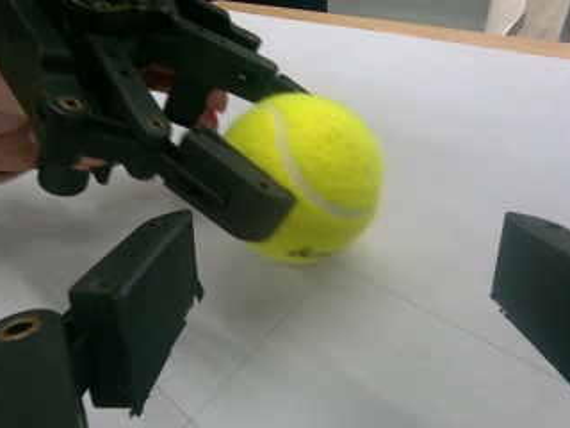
Q: Let me know whether the surface at (x=173, y=305) is farther from the camera than 5.2cm.
A: yep
Q: camera to the surface at (x=15, y=205) distance pls
Roughly is fine.
A: Maybe 27cm.
Q: Under 7cm from the camera, the surface at (x=333, y=377)?
A: nope
